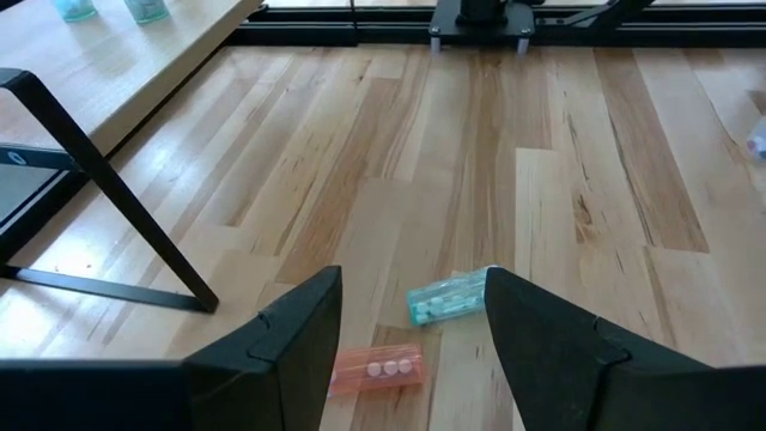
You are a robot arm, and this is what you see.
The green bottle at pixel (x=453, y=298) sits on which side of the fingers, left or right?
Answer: right
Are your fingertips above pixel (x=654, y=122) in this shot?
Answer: no
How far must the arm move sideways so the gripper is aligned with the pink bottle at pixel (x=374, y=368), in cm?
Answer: 1.7 cm to the left
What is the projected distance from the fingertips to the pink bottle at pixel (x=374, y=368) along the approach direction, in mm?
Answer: 88 mm
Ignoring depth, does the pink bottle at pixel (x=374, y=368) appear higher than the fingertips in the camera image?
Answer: no
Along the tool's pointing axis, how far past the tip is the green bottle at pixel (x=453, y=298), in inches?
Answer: 4.6 in
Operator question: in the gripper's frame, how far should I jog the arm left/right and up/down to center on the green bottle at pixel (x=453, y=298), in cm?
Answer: 3.2 cm to the right, then 7.6 cm down
